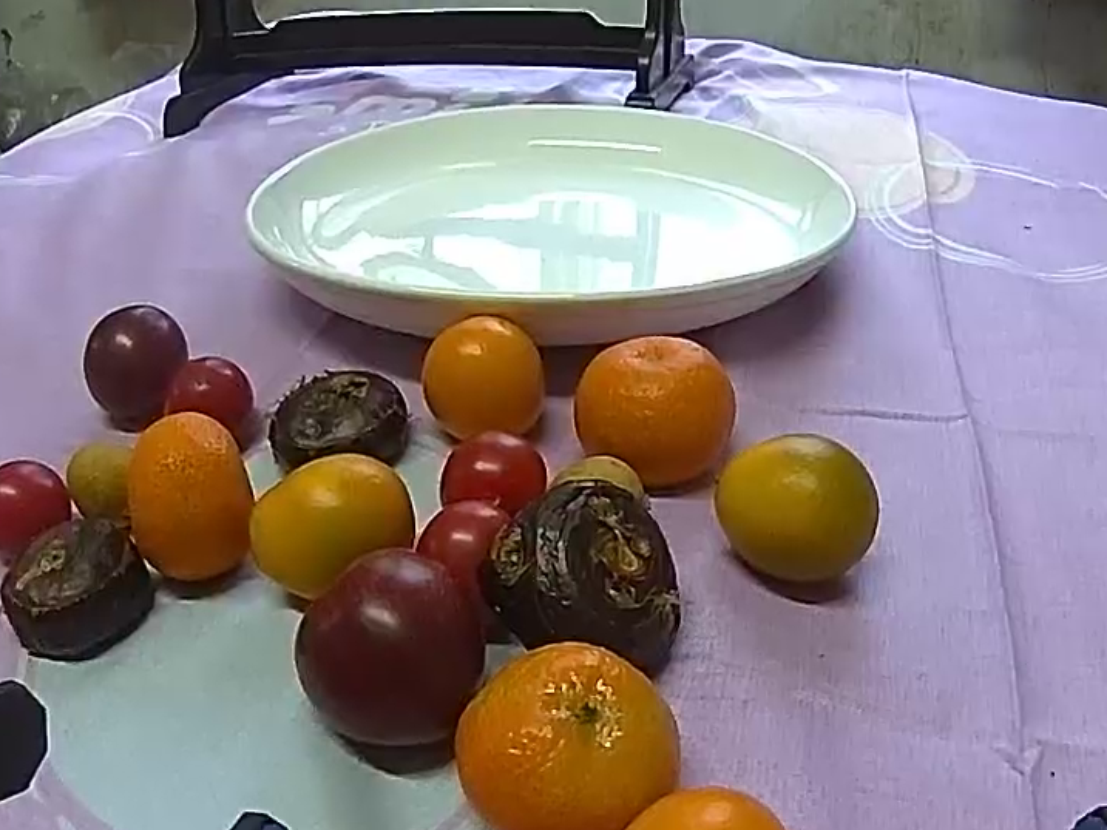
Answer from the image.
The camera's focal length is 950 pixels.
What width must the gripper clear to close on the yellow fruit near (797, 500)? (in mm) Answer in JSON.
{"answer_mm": 38}
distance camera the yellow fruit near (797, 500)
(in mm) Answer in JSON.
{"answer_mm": 232}
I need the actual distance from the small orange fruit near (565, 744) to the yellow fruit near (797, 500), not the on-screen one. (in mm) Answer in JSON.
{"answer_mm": 91}
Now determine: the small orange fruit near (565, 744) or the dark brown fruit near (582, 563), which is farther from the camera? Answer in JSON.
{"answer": "dark brown fruit"}
